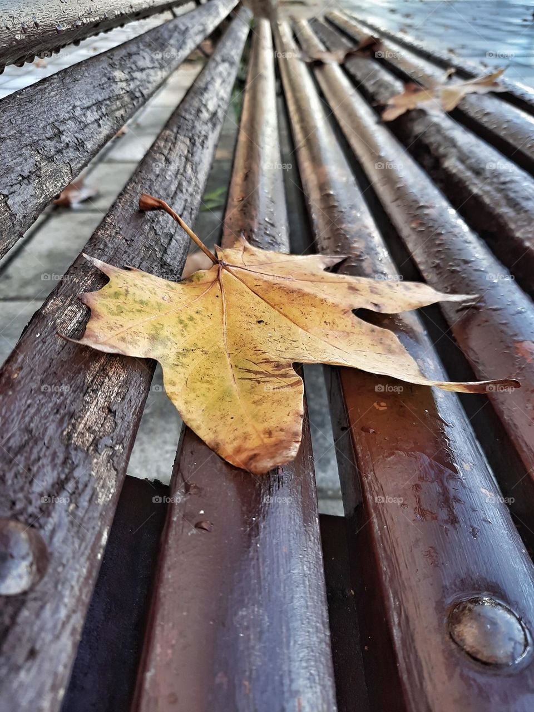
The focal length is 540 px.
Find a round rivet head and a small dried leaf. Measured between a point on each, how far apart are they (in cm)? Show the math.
Round rivet head: pixel (488, 631), depth ≈ 14.8 cm
Small dried leaf: pixel (439, 94), depth ≈ 45.8 cm
Offset in the image plane ≈ 30.9 cm
Depth offset = 45.8 − 14.8 = 31.0 cm
Total distance = √(offset in the image plane² + depth offset²) = √(30.9² + 31.0²) = 43.8 cm
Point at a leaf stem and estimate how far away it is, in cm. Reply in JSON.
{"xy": [167, 208], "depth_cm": 24.5}
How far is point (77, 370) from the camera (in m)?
0.183
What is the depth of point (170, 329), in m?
0.204
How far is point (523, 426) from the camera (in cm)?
19.3
